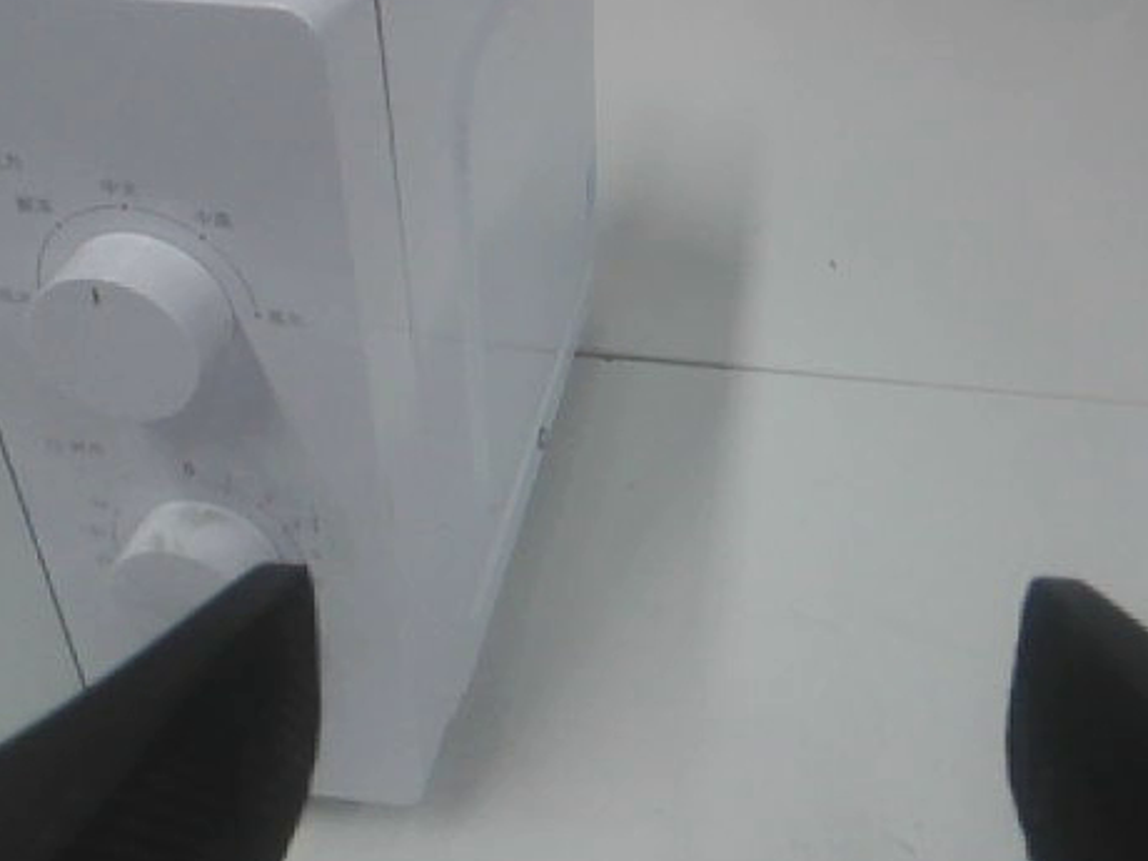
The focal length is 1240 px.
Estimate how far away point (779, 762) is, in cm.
39.2
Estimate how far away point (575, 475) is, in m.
0.50
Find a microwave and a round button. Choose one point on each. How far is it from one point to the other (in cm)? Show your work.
Microwave: pixel (238, 103), depth ≈ 24.5 cm
Round button: pixel (133, 318), depth ≈ 25.6 cm
Gap across the image ≈ 4.9 cm
Depth gap = 25.6 − 24.5 = 1.1 cm
Total distance = √(gap across the image² + depth gap²) = √(4.9² + 1.1²) = 5.0 cm
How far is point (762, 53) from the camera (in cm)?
86.1
